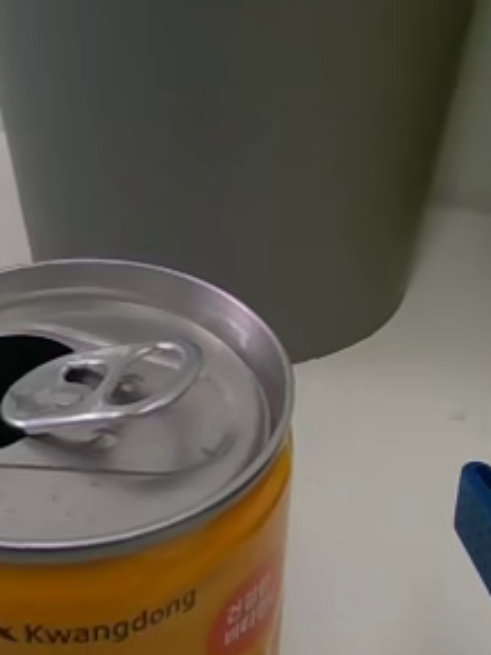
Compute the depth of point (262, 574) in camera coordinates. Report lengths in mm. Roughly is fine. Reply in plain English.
From the look of it, point (262, 574) is 99 mm from the camera.
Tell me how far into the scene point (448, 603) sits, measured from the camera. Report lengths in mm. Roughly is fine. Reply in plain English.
The image puts point (448, 603) at a depth of 248 mm.
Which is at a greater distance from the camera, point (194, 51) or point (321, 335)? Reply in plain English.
Comparing how far point (194, 51) and point (321, 335) are from the camera, the farther is point (321, 335).
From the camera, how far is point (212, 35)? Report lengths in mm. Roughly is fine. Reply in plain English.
From the viewpoint of this photo, point (212, 35) is 247 mm away.
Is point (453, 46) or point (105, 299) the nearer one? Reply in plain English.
Depth-wise, of point (453, 46) and point (105, 299), the nearer is point (105, 299).
